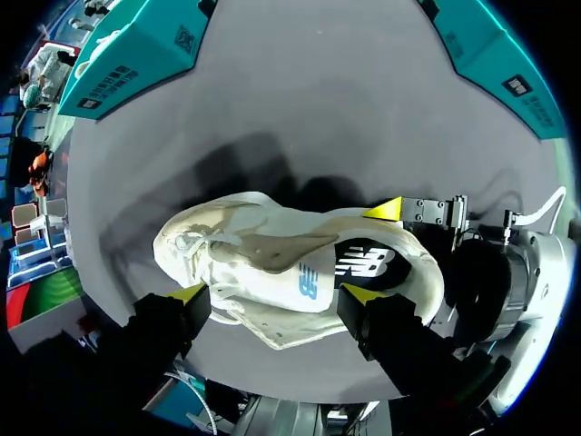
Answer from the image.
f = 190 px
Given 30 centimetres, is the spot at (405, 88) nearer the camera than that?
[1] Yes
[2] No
[1] Yes
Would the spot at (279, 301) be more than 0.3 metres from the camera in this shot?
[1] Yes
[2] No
[2] No
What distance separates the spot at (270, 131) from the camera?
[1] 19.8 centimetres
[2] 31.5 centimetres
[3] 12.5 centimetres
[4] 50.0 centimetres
[1] 19.8 centimetres
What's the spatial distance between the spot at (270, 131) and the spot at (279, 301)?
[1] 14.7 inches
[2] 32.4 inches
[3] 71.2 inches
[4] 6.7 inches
[4] 6.7 inches
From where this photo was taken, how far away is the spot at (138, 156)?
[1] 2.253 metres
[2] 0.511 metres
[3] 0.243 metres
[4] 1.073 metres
[3] 0.243 metres
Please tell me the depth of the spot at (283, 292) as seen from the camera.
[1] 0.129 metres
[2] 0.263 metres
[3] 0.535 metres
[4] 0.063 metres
[1] 0.129 metres
